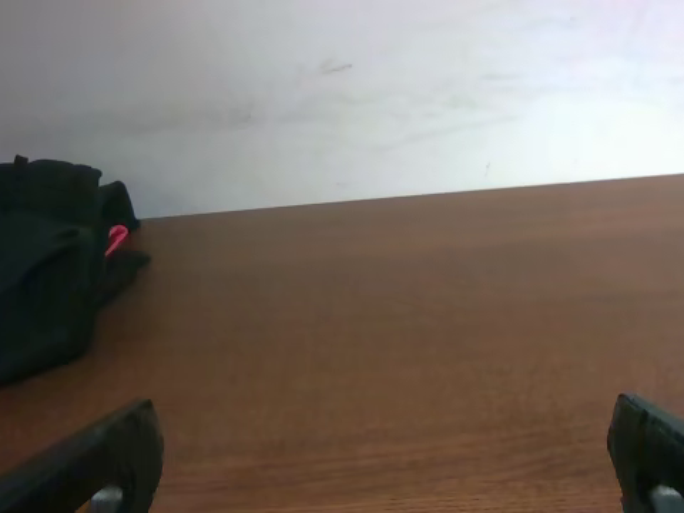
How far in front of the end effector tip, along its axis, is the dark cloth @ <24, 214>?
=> 30.2 cm
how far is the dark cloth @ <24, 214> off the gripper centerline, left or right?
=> left: 31.7 cm
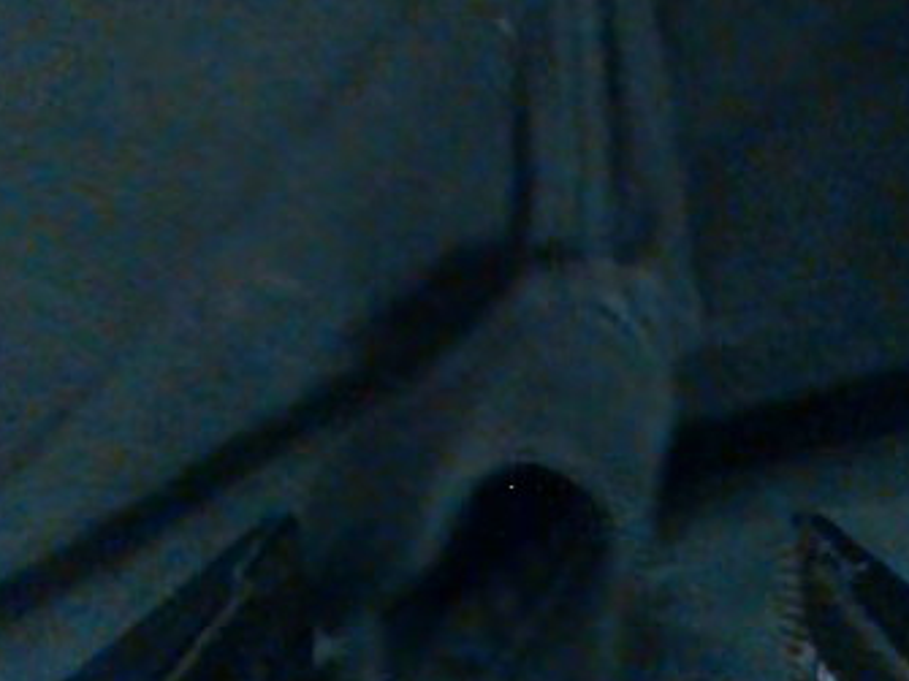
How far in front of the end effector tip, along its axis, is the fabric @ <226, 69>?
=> 4.4 cm
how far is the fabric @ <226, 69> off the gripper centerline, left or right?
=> left: 4.2 cm
